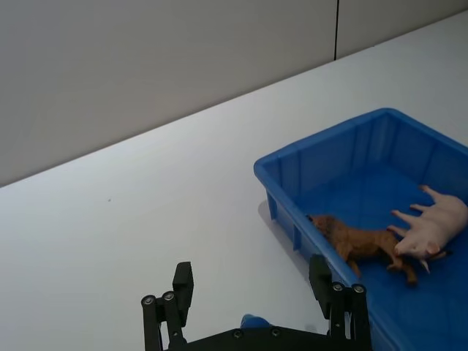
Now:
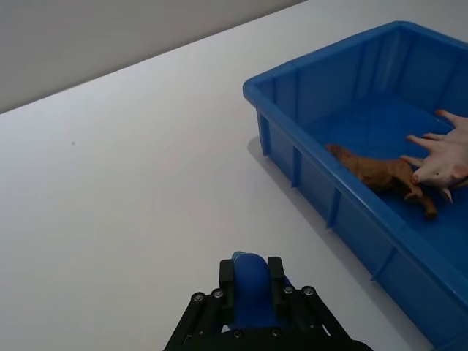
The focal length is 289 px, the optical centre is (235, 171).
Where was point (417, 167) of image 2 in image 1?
[401, 237]
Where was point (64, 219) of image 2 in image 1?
[101, 269]
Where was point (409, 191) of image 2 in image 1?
[391, 262]
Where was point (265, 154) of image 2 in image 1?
[272, 218]
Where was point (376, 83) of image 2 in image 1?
[370, 155]
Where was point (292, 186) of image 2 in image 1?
[294, 248]
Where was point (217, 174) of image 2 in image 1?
[230, 233]
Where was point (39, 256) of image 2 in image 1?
[80, 302]
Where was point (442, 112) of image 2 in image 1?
[424, 187]
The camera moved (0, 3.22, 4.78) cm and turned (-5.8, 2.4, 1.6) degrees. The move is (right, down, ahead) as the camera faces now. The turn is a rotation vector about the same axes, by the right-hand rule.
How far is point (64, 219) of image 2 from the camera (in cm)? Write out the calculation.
Match in image 1: (101, 269)
Lens distortion: small
Without the rotation = (101, 269) rotated by (5.8, -2.4, -1.6) degrees = (93, 243)
Shift in x = 93 - 64 = 29 px
Pixels from centre = 93 - 235 = -142 px
Depth = (focal length × move right - pixels from centre × move ahead) / shift = (289 × 0 - (-142) × 4.78) / 29 = (0 - (-678.76)) / 29 = 678.76 / 29 = 23.4 cm
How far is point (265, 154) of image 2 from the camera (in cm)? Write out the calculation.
Match in image 1: (272, 218)
Lens distortion: small
Without the rotation = (272, 218) rotated by (5.8, -2.4, -1.6) degrees = (260, 187)
Shift in y = 187 - 154 = 33 px
Pixels from centre = 187 - 171 = 16 px
Depth = (focal length × move down - pixels from centre × move ahead) / shift = (289 × 3.22 - 16 × 4.78) / 33 = (930.58 - 76.48) / 33 = 854.1 / 33 = 25.9 cm
